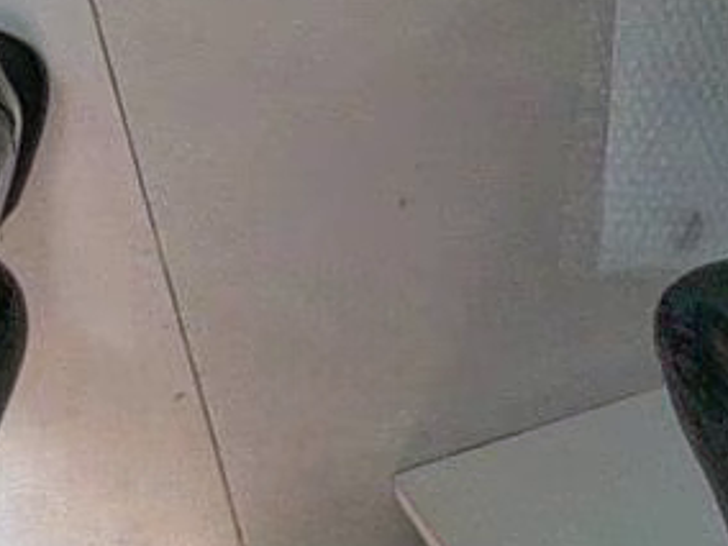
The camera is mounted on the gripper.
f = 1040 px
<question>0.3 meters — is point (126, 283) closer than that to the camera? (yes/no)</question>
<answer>No</answer>
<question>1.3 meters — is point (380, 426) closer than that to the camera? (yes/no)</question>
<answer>Yes</answer>
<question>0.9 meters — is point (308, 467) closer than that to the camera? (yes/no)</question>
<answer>Yes</answer>
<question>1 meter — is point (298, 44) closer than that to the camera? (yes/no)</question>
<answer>Yes</answer>
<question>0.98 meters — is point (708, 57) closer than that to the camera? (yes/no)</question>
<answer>Yes</answer>
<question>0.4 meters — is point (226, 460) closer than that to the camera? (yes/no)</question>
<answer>No</answer>
